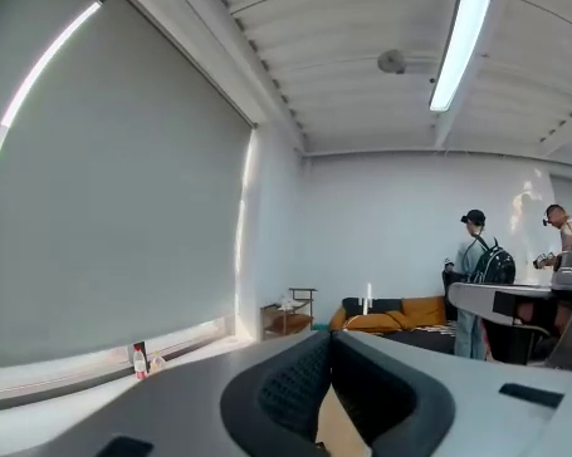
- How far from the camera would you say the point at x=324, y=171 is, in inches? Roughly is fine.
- About 121 inches from the camera.
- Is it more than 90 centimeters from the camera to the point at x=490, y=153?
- Yes.
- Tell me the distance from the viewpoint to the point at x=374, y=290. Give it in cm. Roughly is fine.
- About 247 centimeters from the camera.
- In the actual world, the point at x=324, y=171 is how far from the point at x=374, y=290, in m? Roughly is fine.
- About 2.06 meters, straight-line.
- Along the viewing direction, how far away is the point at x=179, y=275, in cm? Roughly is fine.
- Maybe 139 centimeters.
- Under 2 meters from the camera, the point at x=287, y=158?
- No.
